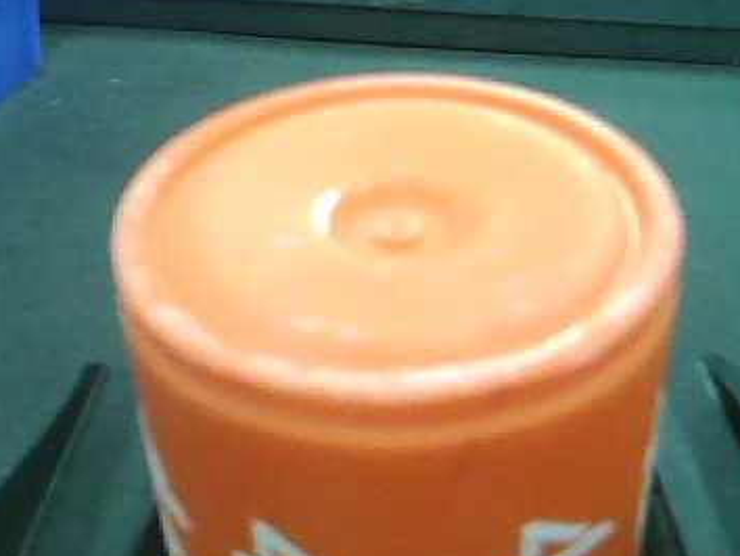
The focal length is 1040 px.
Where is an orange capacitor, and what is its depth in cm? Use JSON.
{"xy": [394, 373], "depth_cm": 7.2}
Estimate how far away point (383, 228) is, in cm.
8.5
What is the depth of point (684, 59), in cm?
111.3
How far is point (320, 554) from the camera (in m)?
0.078
